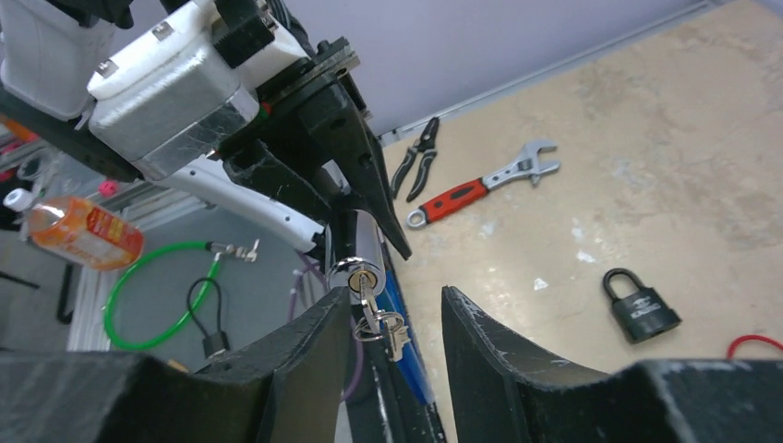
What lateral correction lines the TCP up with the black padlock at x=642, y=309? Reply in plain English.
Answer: Laterally, the black padlock at x=642, y=309 lies away from the gripper tips by 28.1 centimeters to the right.
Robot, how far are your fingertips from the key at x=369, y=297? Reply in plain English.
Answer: Measured at the fingertips, my distance to the key at x=369, y=297 is 1.8 centimeters.
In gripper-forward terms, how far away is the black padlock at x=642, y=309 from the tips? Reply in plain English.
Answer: The along-axis distance from the fingertips to the black padlock at x=642, y=309 works out to 16.1 centimeters.
